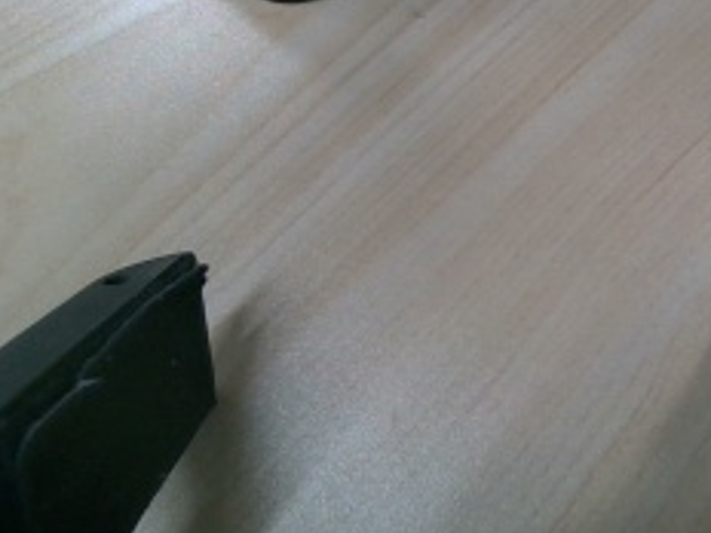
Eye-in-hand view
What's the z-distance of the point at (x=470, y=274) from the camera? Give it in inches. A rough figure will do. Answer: about 4 in
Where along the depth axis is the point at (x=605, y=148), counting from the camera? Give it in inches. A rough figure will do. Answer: about 4 in
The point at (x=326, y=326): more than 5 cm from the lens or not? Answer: yes
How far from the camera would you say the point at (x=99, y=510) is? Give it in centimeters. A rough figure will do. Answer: about 7 cm
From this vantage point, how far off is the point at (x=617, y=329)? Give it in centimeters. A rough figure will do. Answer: about 10 cm
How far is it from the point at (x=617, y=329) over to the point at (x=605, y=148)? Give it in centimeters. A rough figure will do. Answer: about 3 cm
